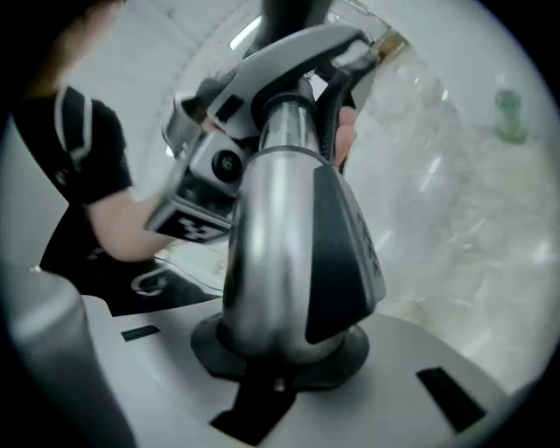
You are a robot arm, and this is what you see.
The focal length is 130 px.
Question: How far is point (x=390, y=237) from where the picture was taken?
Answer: Around 45.4 cm.

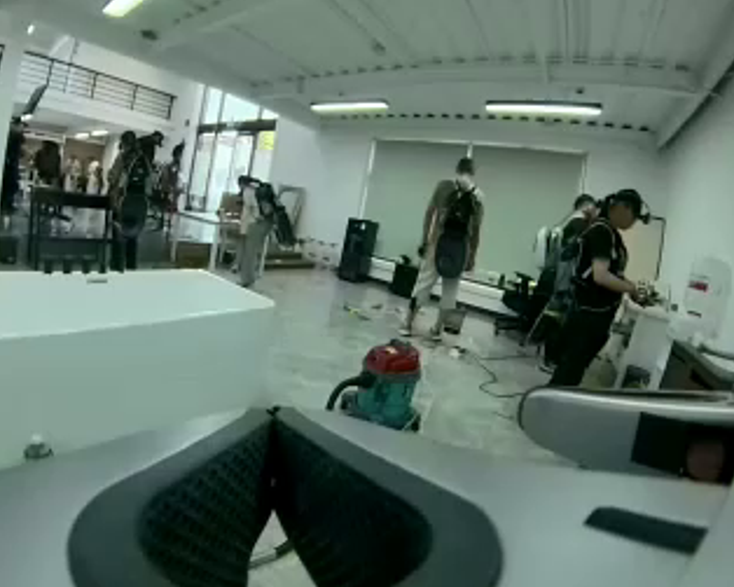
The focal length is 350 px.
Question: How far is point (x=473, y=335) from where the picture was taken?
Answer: Around 422.3 cm.

